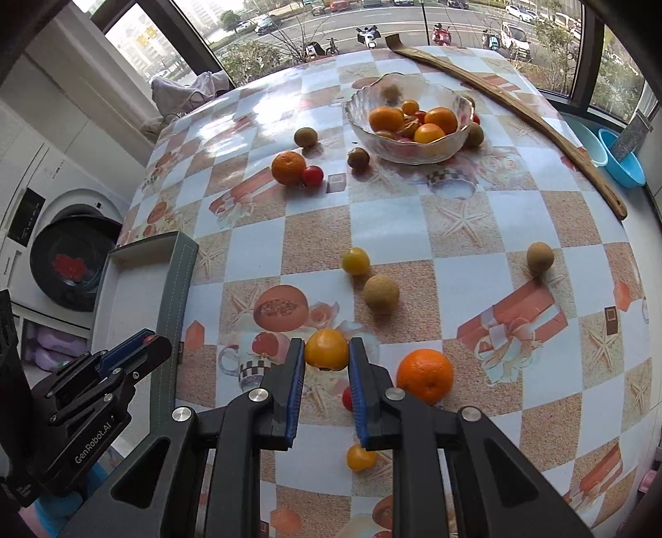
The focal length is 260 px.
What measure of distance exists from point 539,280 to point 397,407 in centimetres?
18.2

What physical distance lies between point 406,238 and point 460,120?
0.15m

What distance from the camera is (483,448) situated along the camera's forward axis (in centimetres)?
4.6

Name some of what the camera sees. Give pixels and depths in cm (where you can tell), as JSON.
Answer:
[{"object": "long wooden board", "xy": [517, 112]}, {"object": "brown round fruit", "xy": [381, 294], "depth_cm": 17.2}, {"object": "tray", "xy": [174, 298], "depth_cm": 23.8}, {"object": "red tomato", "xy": [313, 177], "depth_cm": 23.7}, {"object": "yellow-orange fruit", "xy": [327, 349], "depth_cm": 10.8}, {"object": "yellow tomato", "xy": [355, 262], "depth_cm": 19.1}]

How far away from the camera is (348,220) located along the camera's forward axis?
225mm

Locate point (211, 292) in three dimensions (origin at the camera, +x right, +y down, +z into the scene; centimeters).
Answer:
(-11.8, 1.0, 24.8)

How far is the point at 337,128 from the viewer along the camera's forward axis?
0.27m

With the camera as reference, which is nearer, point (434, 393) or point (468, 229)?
point (434, 393)

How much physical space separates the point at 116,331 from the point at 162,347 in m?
0.24

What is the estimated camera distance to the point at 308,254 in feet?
0.74

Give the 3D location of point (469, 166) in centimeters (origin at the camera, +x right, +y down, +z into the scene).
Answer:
(14.4, -11.6, 20.4)

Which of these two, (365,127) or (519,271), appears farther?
(365,127)

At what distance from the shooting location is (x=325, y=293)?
210 millimetres

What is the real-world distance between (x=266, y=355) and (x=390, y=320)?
0.350 ft

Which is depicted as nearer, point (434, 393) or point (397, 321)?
point (434, 393)

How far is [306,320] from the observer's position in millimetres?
207

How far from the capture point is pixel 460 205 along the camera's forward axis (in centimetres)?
19.6

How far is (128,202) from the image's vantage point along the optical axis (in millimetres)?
897
